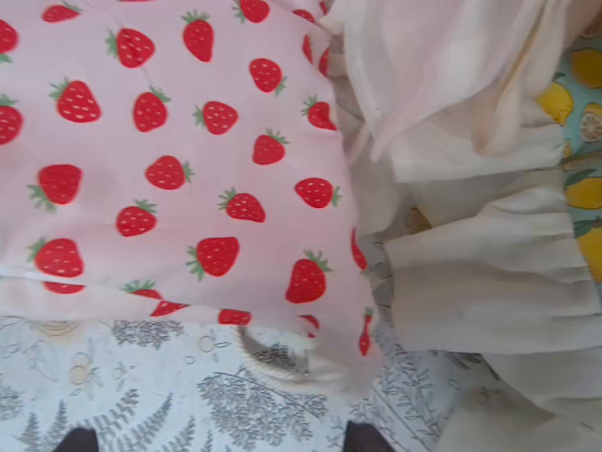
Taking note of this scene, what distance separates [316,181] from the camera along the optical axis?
0.21m

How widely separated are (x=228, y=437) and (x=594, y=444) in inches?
6.97

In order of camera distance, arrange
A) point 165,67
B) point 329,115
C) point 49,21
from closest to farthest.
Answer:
point 49,21 → point 165,67 → point 329,115

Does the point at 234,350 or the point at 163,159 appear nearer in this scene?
the point at 163,159

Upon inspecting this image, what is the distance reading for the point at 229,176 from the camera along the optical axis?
19.1cm

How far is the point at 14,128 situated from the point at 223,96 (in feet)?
0.30

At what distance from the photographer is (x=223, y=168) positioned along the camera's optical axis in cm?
19.0

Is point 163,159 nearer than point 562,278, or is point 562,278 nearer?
point 163,159

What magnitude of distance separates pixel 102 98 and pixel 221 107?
54 mm

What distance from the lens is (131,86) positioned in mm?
174

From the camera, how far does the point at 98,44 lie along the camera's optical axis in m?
0.17

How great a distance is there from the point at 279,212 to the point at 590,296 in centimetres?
15.0

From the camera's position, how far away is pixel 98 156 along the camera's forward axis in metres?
0.16

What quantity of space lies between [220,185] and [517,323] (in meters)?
0.16

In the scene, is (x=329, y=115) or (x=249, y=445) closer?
(x=329, y=115)

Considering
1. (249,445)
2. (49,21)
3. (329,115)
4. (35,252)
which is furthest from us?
(249,445)

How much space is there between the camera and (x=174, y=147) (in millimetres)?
180

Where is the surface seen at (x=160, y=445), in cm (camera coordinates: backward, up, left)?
(-24.6, -12.2, 8.5)

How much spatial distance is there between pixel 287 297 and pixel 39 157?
0.376 feet

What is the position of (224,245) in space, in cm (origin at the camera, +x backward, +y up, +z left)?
(-18.0, -0.7, 3.4)

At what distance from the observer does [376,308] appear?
0.28 m

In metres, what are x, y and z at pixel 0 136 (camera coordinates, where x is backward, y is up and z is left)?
(-0.141, 0.031, 0.112)

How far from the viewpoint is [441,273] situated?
258 mm
